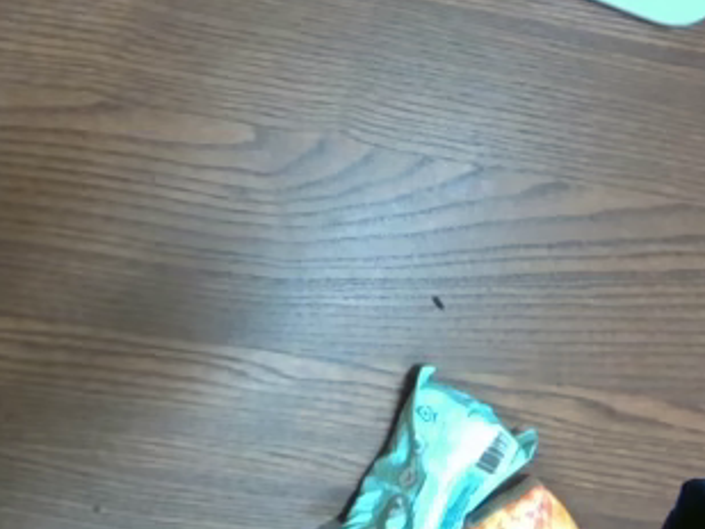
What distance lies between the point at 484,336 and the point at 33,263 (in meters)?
0.254

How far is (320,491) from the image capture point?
1.367ft

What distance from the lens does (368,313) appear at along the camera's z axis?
0.421 metres

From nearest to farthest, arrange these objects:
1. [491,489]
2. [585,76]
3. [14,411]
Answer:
[14,411] → [491,489] → [585,76]

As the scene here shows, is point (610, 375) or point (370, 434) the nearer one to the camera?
point (370, 434)

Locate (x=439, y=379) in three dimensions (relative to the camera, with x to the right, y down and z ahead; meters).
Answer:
(0.049, 0.066, 0.429)

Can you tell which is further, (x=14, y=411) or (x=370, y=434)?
(x=370, y=434)

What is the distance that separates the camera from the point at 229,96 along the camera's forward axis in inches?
15.93

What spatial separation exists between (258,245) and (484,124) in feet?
0.486

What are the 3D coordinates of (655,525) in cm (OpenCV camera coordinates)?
(18.1, 15.6, 45.6)

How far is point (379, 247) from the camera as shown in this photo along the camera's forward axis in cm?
42.1

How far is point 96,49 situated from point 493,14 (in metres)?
0.226

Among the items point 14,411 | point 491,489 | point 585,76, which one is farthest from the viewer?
point 585,76

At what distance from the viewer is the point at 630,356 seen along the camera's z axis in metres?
0.452

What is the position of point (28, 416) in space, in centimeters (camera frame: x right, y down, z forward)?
(-17.3, 8.1, 38.6)

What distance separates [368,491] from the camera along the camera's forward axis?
1.339ft

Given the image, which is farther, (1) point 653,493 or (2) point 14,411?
(1) point 653,493

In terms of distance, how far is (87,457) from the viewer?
1.287ft

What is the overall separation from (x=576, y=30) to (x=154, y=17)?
245 mm

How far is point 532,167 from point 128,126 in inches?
9.10

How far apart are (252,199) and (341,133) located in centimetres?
6.3

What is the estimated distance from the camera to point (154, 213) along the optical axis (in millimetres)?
397

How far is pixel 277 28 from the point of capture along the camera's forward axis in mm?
409
